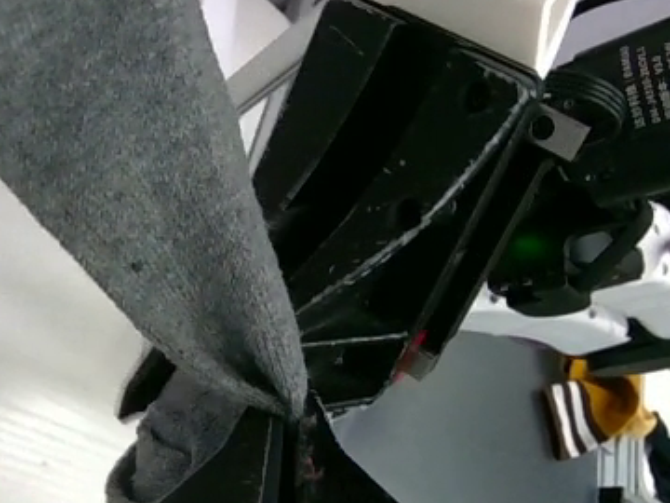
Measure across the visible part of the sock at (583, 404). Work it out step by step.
Real span: about 9.9 cm
Edge pixels: (549, 415), (640, 388)
Span in the image = sqrt((640 - 549)^2 + (415 - 388)^2) = 95 px
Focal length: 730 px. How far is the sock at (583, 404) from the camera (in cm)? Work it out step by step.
Depth = focal length * real span / span in the image = 730 * 9.9 / 95 = 76.1 cm
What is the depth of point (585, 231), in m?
0.296
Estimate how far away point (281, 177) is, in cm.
19.1
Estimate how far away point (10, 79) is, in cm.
11.3
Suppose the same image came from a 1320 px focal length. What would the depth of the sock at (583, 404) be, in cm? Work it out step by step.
Depth = focal length * real span / span in the image = 1320 * 9.9 / 95 = 137.6 cm
